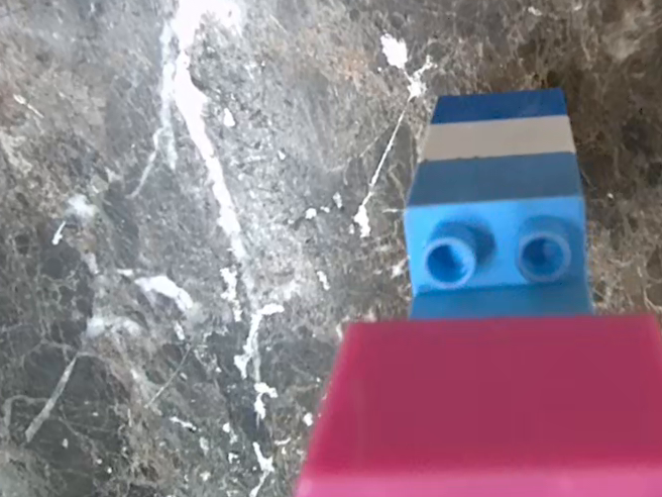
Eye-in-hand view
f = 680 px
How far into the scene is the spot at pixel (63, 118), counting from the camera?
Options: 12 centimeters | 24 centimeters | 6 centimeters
24 centimeters
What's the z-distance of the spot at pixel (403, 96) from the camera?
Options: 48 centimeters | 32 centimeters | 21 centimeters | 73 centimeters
21 centimeters
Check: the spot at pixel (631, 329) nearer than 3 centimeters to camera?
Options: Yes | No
No
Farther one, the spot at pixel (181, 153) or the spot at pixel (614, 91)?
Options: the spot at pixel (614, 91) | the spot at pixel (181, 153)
the spot at pixel (181, 153)
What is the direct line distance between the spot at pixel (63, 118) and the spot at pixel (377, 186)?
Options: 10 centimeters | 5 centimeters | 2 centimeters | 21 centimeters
10 centimeters
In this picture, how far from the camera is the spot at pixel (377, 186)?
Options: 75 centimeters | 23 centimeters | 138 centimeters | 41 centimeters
23 centimeters
